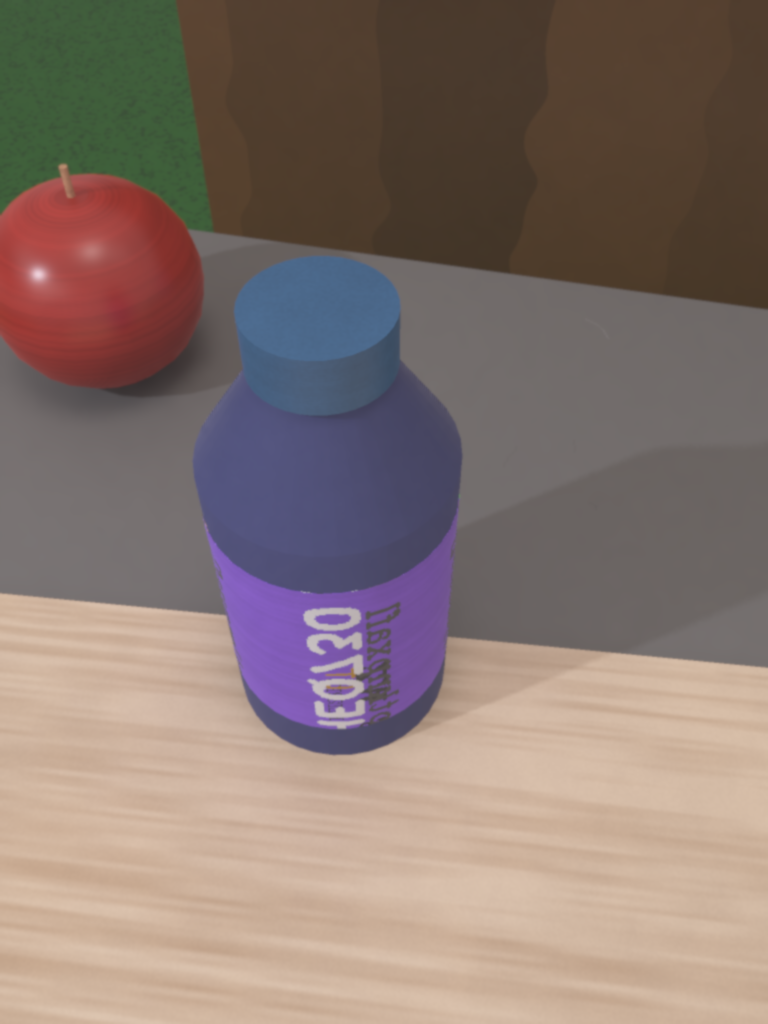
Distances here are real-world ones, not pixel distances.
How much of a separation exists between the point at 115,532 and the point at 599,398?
6.74 inches

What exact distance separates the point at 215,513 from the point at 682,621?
15.3 cm

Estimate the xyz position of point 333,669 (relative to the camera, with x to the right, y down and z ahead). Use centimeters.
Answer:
(-1.1, 3.6, 21.7)

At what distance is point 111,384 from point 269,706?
138 millimetres

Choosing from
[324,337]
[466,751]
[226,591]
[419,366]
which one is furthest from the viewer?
[419,366]

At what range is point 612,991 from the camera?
0.703ft

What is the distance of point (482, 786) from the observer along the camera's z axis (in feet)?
0.804

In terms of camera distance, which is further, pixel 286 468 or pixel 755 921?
pixel 755 921

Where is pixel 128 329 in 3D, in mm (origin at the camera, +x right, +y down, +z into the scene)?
(-81, -58, 304)

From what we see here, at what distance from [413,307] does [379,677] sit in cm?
19.0

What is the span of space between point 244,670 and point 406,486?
82 millimetres

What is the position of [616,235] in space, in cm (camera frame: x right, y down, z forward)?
(14.4, -17.2, 59.7)

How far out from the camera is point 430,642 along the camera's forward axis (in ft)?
0.752

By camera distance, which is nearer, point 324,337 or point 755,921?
point 324,337

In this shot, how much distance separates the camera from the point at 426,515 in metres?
0.190

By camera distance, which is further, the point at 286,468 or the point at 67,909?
the point at 67,909

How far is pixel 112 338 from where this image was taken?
11.97 inches

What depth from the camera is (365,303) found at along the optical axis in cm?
17.4

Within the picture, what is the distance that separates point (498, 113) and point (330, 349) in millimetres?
446

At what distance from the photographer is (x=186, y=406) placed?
1.109 feet

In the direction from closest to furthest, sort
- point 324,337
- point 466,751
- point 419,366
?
point 324,337, point 466,751, point 419,366

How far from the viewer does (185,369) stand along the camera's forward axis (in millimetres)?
350

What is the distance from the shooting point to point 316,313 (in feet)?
0.565
